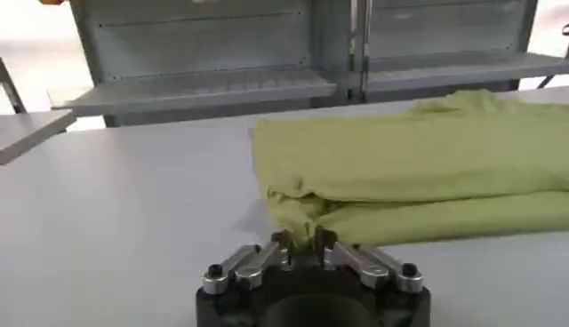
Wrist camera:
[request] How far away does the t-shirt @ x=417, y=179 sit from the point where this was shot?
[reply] approximately 0.280 metres
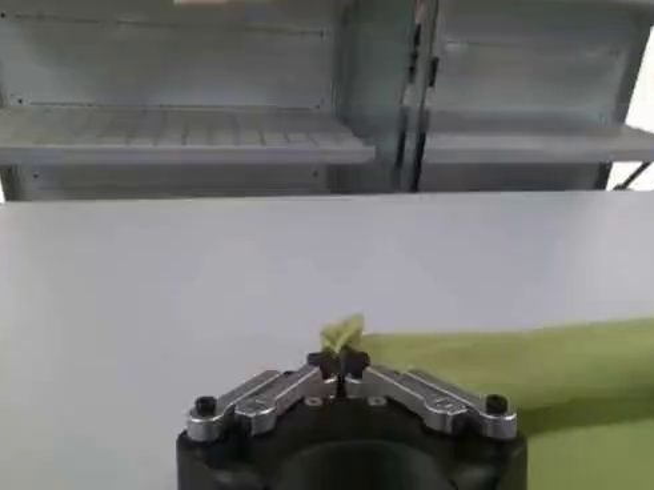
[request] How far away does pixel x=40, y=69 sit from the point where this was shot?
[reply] approximately 1.090 metres
